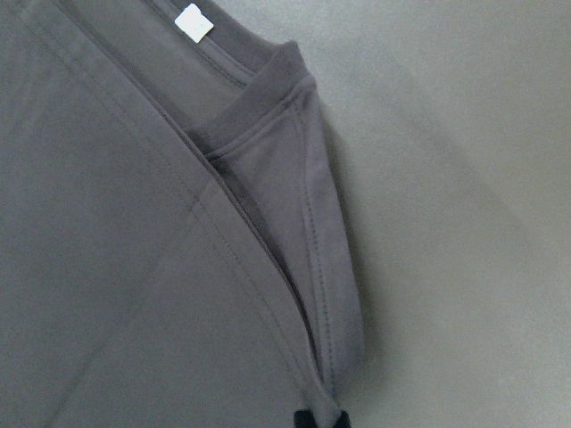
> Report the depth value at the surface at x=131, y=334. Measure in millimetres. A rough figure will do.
225mm.
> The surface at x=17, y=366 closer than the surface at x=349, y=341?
No.
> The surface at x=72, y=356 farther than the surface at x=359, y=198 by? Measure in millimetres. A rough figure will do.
35mm.
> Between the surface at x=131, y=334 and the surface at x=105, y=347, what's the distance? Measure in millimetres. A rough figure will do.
19mm.
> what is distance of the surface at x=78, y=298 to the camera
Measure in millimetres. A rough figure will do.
234mm.
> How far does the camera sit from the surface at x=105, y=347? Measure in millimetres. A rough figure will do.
230mm.
